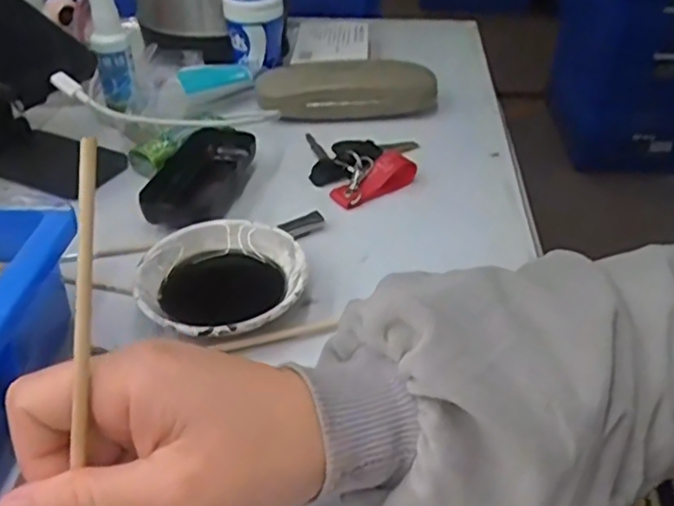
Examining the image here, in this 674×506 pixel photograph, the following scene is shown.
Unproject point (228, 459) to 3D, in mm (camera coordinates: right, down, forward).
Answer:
(-34, 65, 201)

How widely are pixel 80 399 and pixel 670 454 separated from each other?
0.24 metres

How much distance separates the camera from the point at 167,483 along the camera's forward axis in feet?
0.64

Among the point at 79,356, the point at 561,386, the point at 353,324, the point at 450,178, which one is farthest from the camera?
the point at 450,178

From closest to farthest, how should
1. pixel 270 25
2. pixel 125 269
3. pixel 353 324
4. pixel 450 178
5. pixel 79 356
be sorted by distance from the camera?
pixel 79 356 → pixel 353 324 → pixel 125 269 → pixel 450 178 → pixel 270 25

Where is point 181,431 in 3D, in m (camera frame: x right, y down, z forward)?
(-0.049, 0.056, 0.203)

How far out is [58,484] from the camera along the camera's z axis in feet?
0.65

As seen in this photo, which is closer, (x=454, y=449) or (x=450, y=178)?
(x=454, y=449)

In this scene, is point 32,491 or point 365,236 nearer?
point 32,491

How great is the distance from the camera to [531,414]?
0.22 meters

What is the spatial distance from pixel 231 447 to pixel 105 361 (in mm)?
48

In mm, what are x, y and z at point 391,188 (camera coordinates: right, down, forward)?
(39, -47, 467)

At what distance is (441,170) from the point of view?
19.55 inches

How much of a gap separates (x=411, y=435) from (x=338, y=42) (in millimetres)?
489

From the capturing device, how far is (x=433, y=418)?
22.1 cm

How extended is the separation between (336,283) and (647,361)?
0.590 feet

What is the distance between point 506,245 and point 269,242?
0.16m

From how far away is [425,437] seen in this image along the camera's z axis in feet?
0.73

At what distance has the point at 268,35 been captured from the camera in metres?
0.57

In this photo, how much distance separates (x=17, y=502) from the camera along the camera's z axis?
19.6 cm

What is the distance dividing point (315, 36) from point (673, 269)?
1.489ft

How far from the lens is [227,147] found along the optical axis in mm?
492

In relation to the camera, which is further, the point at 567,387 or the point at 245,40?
the point at 245,40
